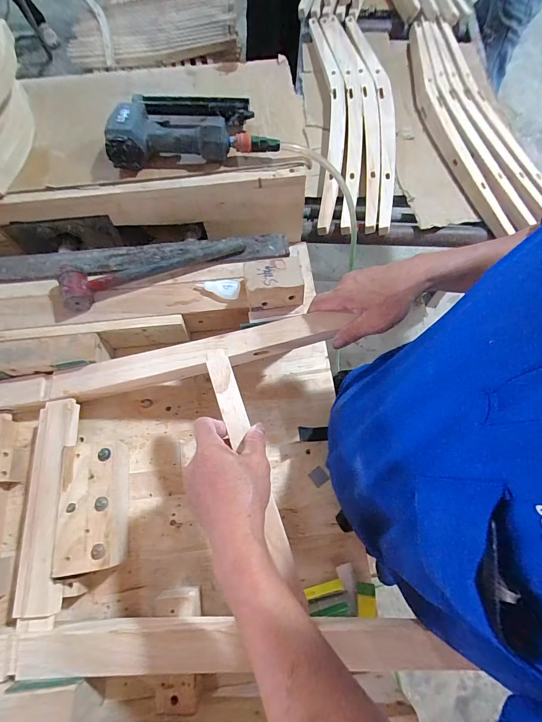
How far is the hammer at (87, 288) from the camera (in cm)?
58.3
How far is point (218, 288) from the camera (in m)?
0.574
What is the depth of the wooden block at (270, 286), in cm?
47.7
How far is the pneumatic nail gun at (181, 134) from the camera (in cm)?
59.8
